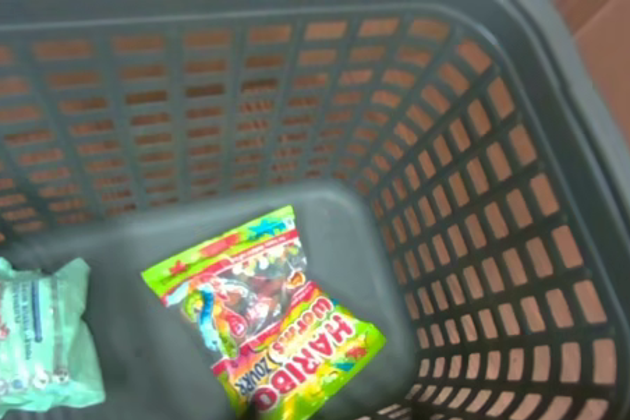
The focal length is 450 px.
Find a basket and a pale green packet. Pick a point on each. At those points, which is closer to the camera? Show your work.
Basket: at (103, 127), depth ≈ 29.0 cm
Pale green packet: at (43, 360), depth ≈ 32.9 cm
Comparison: 29.0 < 32.9
Answer: basket
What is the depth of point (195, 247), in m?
0.418
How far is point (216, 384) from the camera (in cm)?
39.3
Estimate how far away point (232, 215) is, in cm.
43.7
